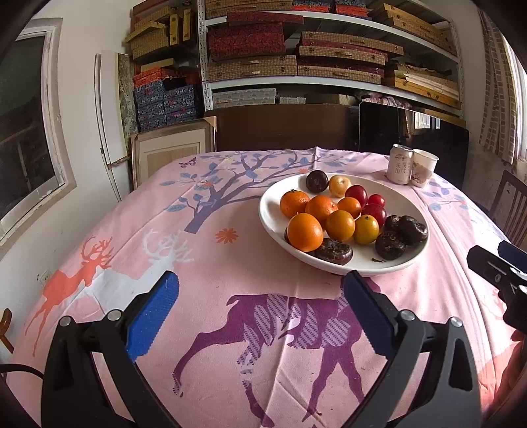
Prompt: If the can at (399, 165) must leave the photo by the nearest side, which way does it travel, right or left?
Response: Right

Prompt: With pixel rows counted downward from the top edge, which has the larger row number, the paper cup at (425, 161) or the orange at (304, 229)?
Response: The orange

Prompt: If the camera were centred on the orange at (304, 229) and should pan to centre the paper cup at (425, 161), which pan direction would be an error, right or left?
Response: Left

Prompt: Which half of a mirrored copy of this photo contains the can at (399, 165), right or left?
Response: Left

Prompt: If the true camera distance of the orange at (304, 229) were mistakenly recorded as the distance of the can at (399, 165), would the recorded value for the can at (399, 165) be too low or too high?
Response: Too low

Prompt: If you faced the camera, which of your ears, left or right, would be nearer to the white plate at (359, 263)?
Response: Left

